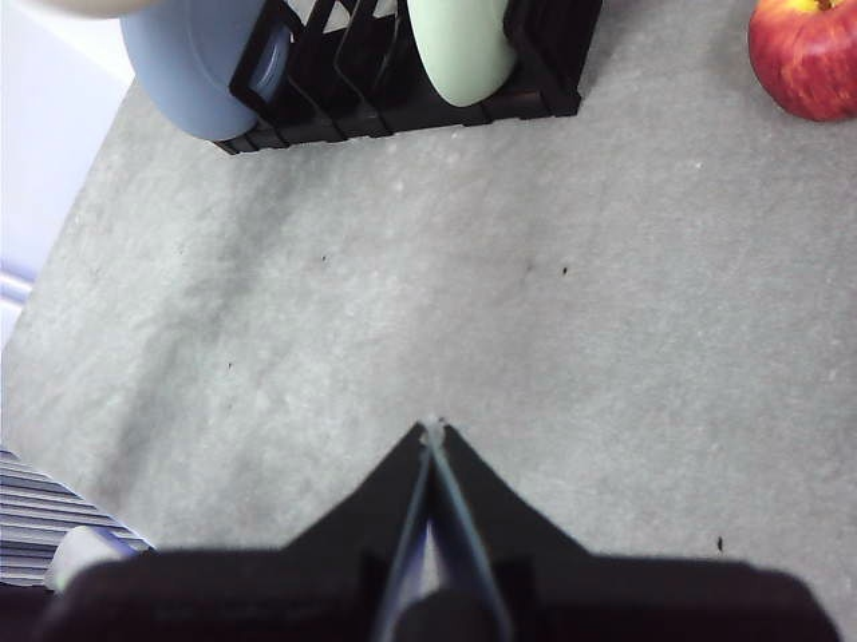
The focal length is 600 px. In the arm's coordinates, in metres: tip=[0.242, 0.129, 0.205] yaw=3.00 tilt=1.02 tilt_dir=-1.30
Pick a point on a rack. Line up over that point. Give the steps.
Rack: pixel (355, 80)
Where the gripper would land: (668, 558)
Error right in the image ≈ -0.152 m
Error up in the image ≈ 0.342 m
Image right, in the arm's axes = (cos(yaw), sin(yaw)) = (cos(3.00), sin(3.00)) = (-0.990, 0.141)
Image up, in the arm's axes = (-sin(yaw), cos(yaw)) = (-0.141, -0.990)
Move = error right · image right + error up · image up = -0.152 · (-0.990, 0.141) + 0.342 · (-0.141, -0.990) = (0.102, -0.360) m
Target = tip + move = (0.242, 0.129) + (0.102, -0.360) = (0.344, -0.231) m
Distance to move = √(0.102² + (-0.360)²) = 0.374 m
Lined up to begin with (within 0.02 m)? 0.374 ≥ 0.02, so no
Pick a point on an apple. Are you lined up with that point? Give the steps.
Apple: pixel (801, 39)
Where the gripper would land: (668, 558)
Error right in the image ≈ 0.111 m
Error up in the image ≈ 0.196 m
Image right, in the arm's axes = (cos(yaw), sin(yaw)) = (cos(3.00), sin(3.00)) = (-0.990, 0.141)
Image up, in the arm's axes = (-sin(yaw), cos(yaw)) = (-0.141, -0.990)
Move = error right · image right + error up · image up = 0.111 · (-0.990, 0.141) + 0.196 · (-0.141, -0.990) = (-0.138, -0.178) m
Target = tip + move = (0.242, 0.129) + (-0.138, -0.178) = (0.104, -0.049) m
Distance to move = √((-0.138)² + (-0.178)²) = 0.225 m
Lined up (within 0.02 m)? 0.225 ≥ 0.02, so no
